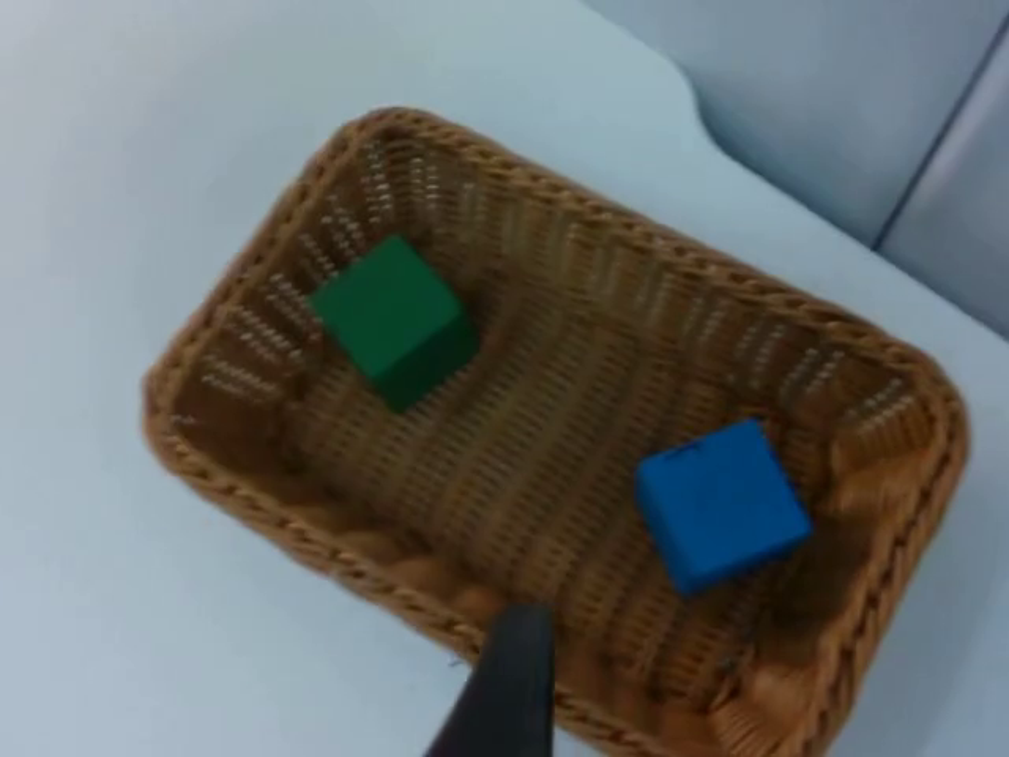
Would you mind estimating how wide the blue cube located at <719, 505> is? A rough figure will do. Reply in plain English.
My estimate is 58mm.
From where the camera stands, is the basket located at <632, 339> or the blue cube located at <719, 505> closer? Reply in plain English.
The nearer one is the blue cube.
Quick check: width of the green cube located at <394, 314>? A rough figure will do. Reply in plain English.
Approximately 51mm.
Say the depth of the green cube located at <394, 314>. A rough figure will do. Reply in plain English.
Around 400mm.
